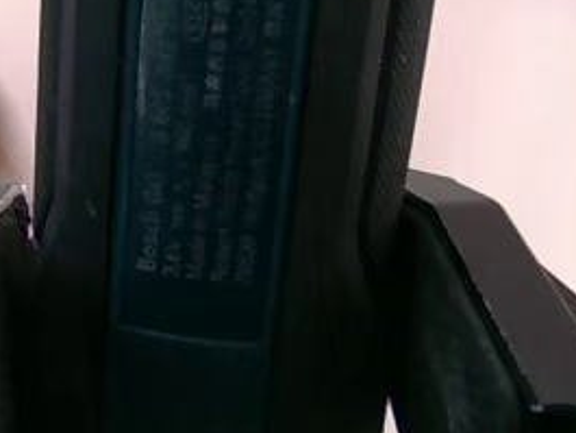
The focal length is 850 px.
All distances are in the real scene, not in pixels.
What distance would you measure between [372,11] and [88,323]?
0.036 meters

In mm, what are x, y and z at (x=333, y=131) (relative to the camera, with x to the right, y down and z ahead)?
(4, -7, 71)

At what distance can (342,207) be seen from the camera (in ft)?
0.241

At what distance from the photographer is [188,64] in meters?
0.067

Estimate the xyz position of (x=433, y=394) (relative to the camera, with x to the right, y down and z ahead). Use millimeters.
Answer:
(12, 15, 78)

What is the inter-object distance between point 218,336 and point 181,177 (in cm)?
1.4

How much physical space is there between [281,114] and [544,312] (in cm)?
2.5

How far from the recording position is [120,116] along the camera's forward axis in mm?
69

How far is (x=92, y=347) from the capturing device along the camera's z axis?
76 millimetres

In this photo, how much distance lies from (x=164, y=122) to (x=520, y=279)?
0.103ft

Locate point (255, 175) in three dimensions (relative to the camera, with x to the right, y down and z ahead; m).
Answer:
(-0.003, -0.003, 0.070)

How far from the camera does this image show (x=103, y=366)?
0.076m

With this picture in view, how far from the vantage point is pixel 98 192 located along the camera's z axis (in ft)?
0.234

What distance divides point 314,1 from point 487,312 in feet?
0.090

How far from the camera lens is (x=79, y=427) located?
79 mm

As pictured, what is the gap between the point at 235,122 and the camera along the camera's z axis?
0.224 ft

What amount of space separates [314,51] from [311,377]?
29mm

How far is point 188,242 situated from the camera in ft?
0.234
